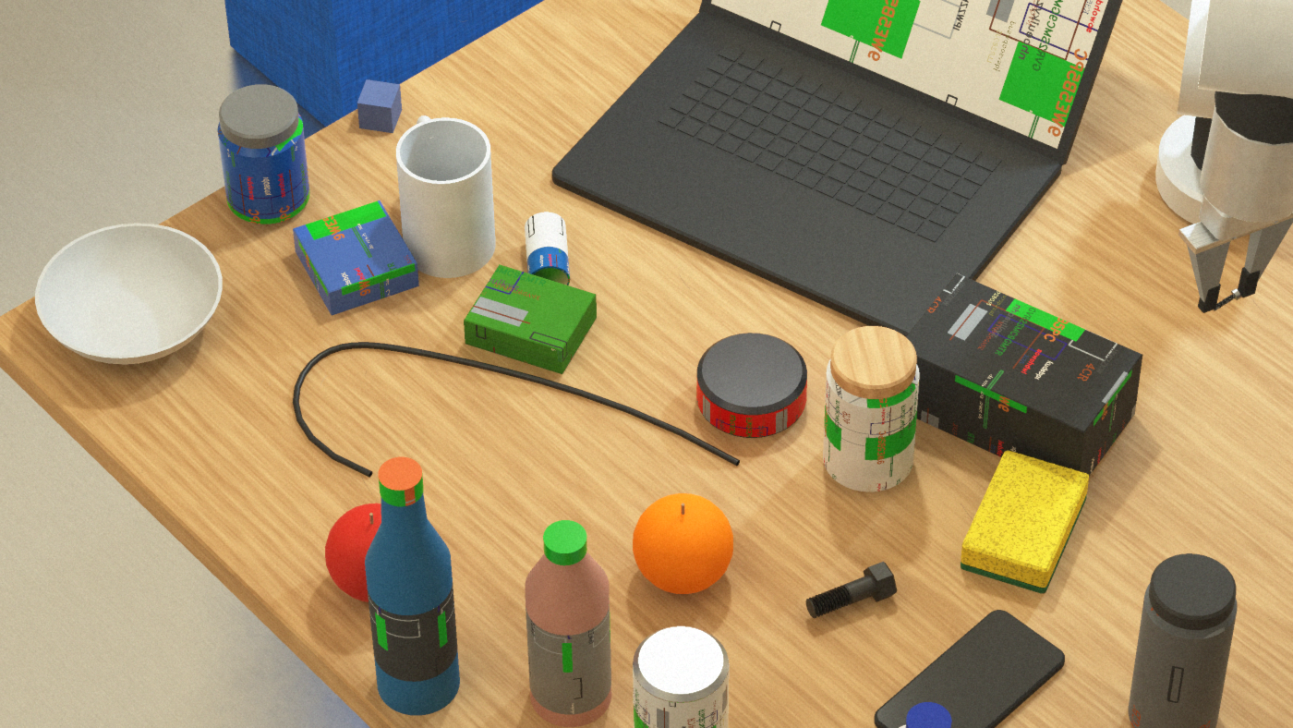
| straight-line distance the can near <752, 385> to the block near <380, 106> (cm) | 44 |
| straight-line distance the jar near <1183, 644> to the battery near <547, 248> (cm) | 66 |
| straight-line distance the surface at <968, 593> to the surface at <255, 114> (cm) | 69 |
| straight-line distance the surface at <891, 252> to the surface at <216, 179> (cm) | 130 |
